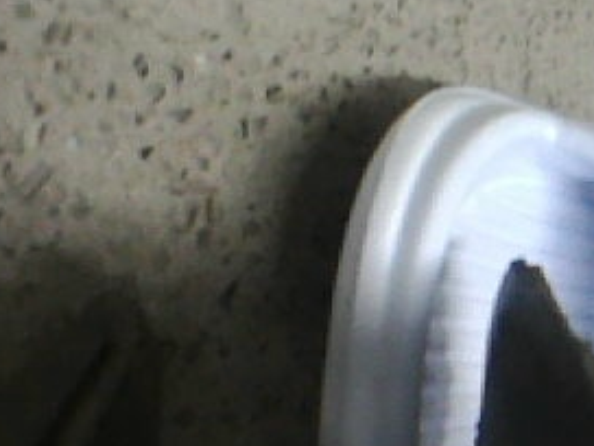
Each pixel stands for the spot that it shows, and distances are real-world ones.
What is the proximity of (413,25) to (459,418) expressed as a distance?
0.198ft

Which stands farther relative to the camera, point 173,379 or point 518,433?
point 173,379

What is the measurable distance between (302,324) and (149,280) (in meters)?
0.025

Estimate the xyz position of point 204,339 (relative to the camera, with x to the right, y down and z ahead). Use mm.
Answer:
(-12, 15, 140)

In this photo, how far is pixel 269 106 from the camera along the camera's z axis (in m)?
0.147

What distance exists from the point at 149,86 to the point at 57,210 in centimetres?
2.0

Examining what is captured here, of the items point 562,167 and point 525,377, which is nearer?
point 525,377

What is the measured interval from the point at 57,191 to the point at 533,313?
5.7 cm

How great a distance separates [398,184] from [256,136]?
2.5 cm

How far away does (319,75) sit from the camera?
0.152 m

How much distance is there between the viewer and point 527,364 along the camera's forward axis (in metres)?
0.110

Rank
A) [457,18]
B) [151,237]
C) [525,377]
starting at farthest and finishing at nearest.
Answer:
1. [457,18]
2. [151,237]
3. [525,377]

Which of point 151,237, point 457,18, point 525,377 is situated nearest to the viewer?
point 525,377

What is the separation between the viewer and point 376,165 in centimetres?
13.4

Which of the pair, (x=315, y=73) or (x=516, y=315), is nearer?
(x=516, y=315)

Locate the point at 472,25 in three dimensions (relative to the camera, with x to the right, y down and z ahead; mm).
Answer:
(29, -32, 172)

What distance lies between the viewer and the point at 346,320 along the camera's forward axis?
127mm

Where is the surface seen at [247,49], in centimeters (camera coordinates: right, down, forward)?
(-0.7, -2.4, 14.5)

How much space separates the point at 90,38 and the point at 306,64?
0.109ft

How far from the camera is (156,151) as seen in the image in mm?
137

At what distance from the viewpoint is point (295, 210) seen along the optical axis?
149 mm

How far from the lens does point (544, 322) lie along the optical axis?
0.111 metres

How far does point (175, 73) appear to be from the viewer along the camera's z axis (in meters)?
0.138
